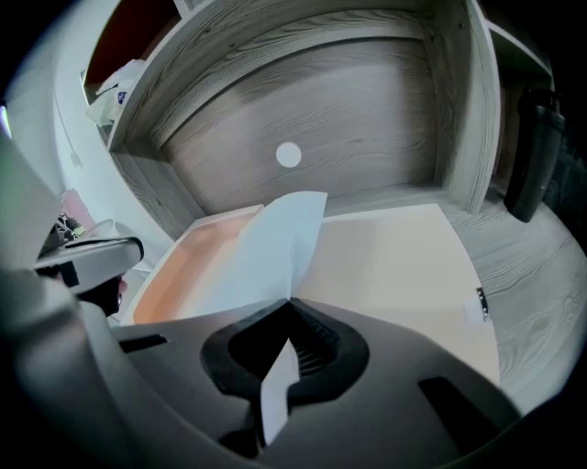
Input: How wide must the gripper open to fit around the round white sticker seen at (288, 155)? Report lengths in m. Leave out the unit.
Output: 0.050
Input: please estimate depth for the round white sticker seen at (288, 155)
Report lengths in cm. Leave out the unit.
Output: 24.9
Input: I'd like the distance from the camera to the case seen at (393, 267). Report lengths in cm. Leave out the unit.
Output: 14.0
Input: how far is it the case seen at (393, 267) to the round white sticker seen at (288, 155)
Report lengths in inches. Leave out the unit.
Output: 10.0
